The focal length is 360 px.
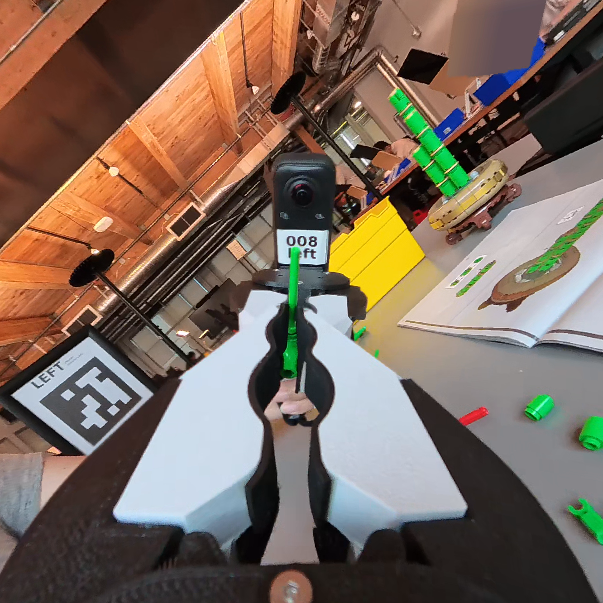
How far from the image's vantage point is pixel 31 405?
0.747m

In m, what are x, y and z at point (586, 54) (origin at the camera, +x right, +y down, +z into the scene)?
(1.426, -1.206, 1.992)

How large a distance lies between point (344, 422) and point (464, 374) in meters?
0.179

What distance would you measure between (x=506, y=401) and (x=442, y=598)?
163 millimetres

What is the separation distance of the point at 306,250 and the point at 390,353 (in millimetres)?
135

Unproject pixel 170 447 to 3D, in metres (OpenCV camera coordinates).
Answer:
(-0.028, 0.031, 0.073)

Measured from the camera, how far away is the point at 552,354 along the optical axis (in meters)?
0.187

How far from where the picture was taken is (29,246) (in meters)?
4.940

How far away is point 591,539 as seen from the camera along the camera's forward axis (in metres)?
0.107

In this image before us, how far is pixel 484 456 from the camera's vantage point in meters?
0.072

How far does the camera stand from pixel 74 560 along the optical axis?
0.174 ft

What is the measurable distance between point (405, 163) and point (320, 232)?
378.1 centimetres

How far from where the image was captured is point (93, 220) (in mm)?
4977

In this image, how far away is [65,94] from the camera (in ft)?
8.865

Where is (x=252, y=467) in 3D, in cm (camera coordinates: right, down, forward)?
(-1.0, 3.3, 6.8)

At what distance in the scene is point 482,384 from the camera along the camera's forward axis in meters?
0.209
